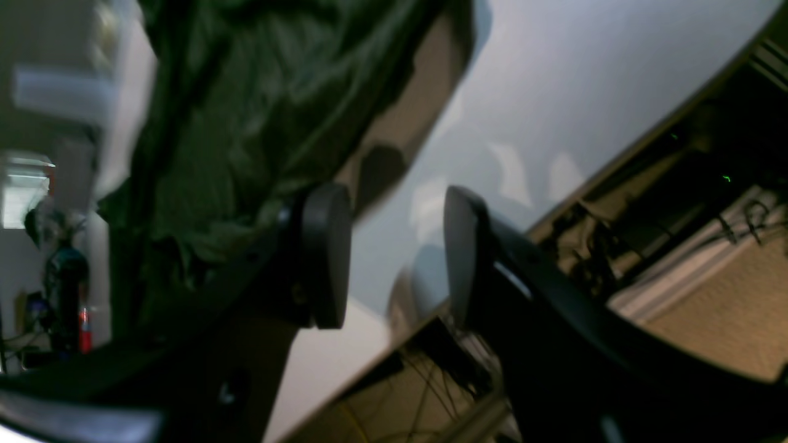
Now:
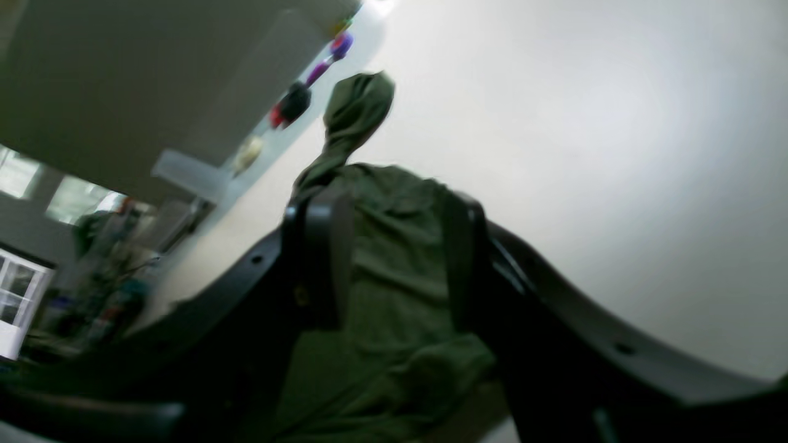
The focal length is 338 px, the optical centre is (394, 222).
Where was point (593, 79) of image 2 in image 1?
out of view
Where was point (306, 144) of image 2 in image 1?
out of view
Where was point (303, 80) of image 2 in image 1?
out of view
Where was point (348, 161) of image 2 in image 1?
out of view
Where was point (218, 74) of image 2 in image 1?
out of view
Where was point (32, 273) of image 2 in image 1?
out of view
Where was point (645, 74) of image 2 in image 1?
out of view
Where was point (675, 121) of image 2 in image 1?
out of view
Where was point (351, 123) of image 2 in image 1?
out of view
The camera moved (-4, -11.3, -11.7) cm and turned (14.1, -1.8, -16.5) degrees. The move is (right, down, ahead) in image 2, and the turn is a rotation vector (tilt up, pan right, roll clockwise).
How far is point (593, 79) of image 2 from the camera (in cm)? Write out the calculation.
Match in image 1: out of view, so can't triangulate
Estimated depth ≈ 29.3 cm
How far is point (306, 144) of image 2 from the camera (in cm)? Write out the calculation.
Match in image 1: out of view, so can't triangulate
Estimated depth ≈ 57.3 cm
